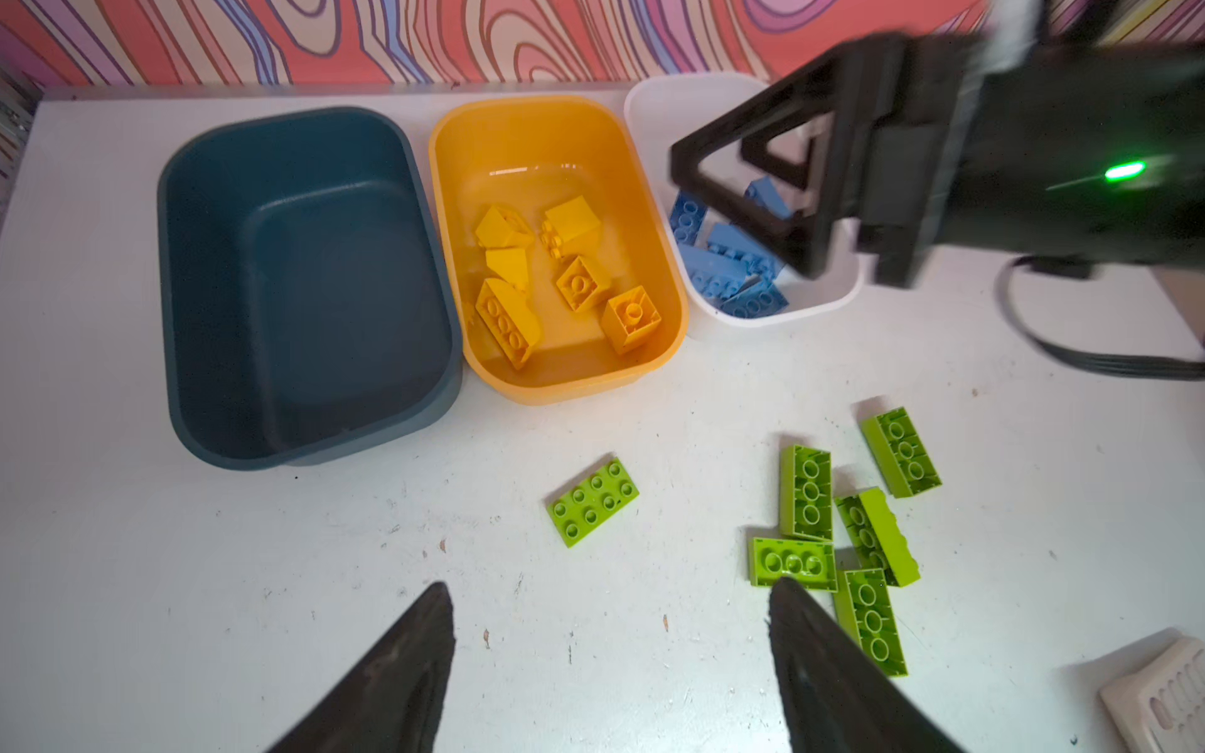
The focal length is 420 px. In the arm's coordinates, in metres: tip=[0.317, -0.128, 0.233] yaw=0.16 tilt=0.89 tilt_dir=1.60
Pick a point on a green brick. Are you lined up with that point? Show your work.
Green brick: pixel (801, 560)
Spot straight below the gripper: (553, 582)
Error right in the image ≈ 0.182 m
Error up in the image ≈ 0.011 m
Image right, in the arm's axes = (cos(yaw), sin(yaw)) = (cos(0.16), sin(0.16)) = (0.987, 0.159)
Image up, in the arm's axes = (-sin(yaw), cos(yaw)) = (-0.159, 0.987)
Move = error right × image right + error up × image up = 0.182 × (0.987, 0.159) + 0.011 × (-0.159, 0.987) = (0.178, 0.040) m
Goal = tip + move = (0.317, -0.128) + (0.178, 0.040) = (0.495, -0.088) m
Distance to move = √(0.178² + 0.040²) = 0.182 m
Lined up (within 0.02 m)? 0.182 ≥ 0.02, so no
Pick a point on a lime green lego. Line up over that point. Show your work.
Lime green lego: pixel (889, 432)
Spot straight below the gripper: (553, 582)
Error right in the image ≈ 0.273 m
Error up in the image ≈ 0.102 m
Image right, in the arm's axes = (cos(yaw), sin(yaw)) = (cos(0.16), sin(0.16)) = (0.987, 0.159)
Image up, in the arm's axes = (-sin(yaw), cos(yaw)) = (-0.159, 0.987)
Move = error right × image right + error up × image up = 0.273 × (0.987, 0.159) + 0.102 × (-0.159, 0.987) = (0.253, 0.144) m
Goal = tip + move = (0.317, -0.128) + (0.253, 0.144) = (0.570, 0.016) m
Distance to move = √(0.253² + 0.144²) = 0.291 m
Already lined up (within 0.02 m)? 0.291 ≥ 0.02, so no
